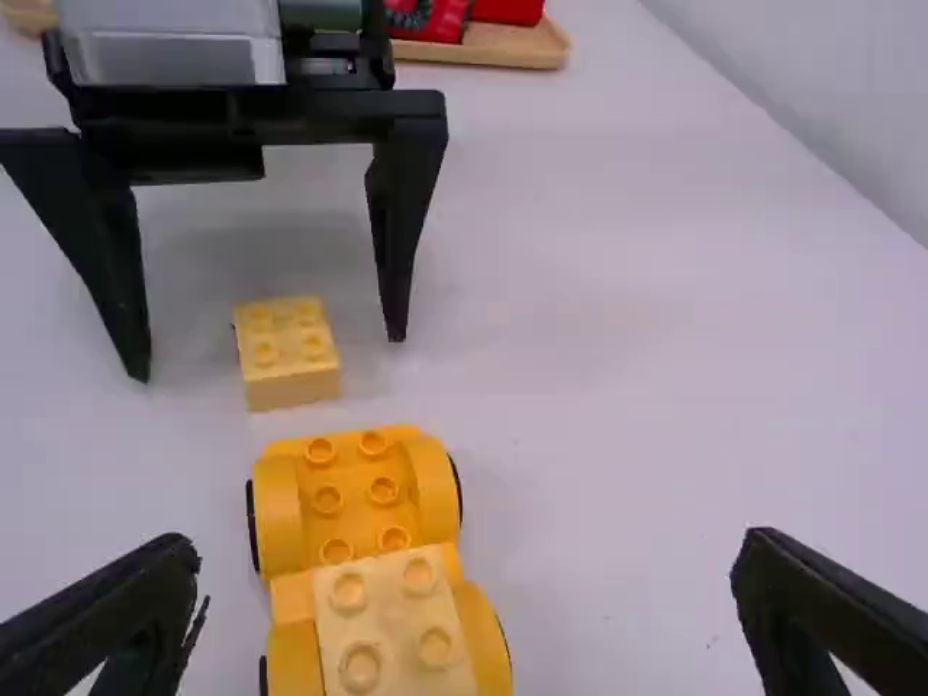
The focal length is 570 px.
The in-plane displacement between the gripper axis and the straight crossbar at [263, 119] amounts to 6.3 centimeters to the left and 6.2 centimeters up.
The estimated depth of the straight crossbar at [263, 119] from the camera is 17.2 centimeters.
